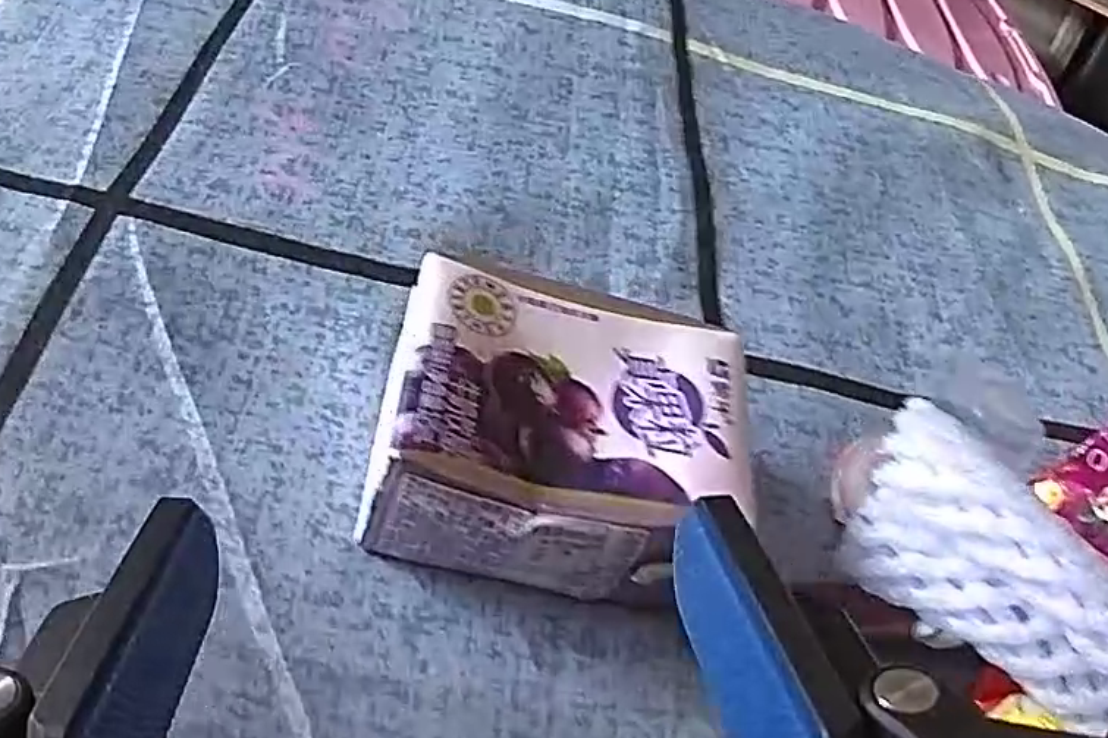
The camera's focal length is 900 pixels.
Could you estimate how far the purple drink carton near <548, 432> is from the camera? 16.6 cm
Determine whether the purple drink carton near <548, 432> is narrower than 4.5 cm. No
